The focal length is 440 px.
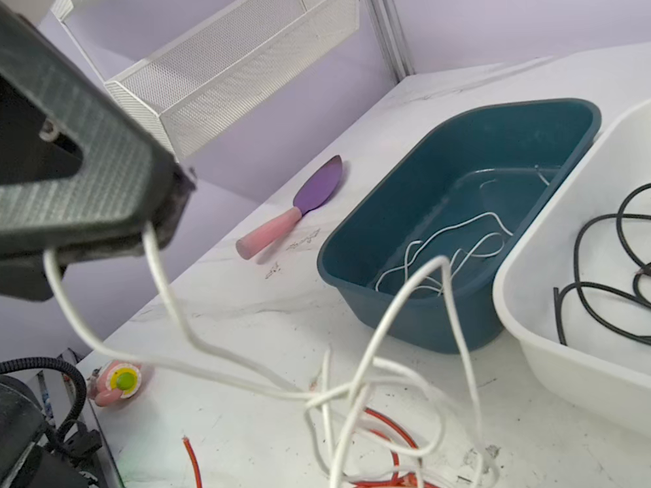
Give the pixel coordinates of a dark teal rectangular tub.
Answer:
[416,317]

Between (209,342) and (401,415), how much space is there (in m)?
0.25

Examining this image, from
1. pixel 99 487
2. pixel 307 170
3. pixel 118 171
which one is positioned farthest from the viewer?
pixel 307 170

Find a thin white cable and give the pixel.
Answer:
(321,396)

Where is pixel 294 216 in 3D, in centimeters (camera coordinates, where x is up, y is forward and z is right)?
(3.1, 58.9, -3.9)

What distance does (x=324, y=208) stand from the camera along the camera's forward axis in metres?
0.59

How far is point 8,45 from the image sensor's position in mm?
90

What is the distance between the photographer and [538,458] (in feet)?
0.76

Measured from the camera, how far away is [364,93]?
2.761 ft

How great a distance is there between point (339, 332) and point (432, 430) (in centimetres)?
13.4

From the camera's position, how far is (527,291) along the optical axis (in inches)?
10.65

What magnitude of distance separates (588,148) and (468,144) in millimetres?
148

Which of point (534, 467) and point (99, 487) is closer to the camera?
point (534, 467)

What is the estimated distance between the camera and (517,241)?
275 mm

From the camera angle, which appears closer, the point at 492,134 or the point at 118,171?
the point at 118,171

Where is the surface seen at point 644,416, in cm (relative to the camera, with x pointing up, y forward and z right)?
(-7.7, 19.5, 15.3)

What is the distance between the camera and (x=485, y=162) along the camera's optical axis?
46.0 centimetres

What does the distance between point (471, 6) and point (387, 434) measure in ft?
2.15

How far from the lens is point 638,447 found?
8.36 inches
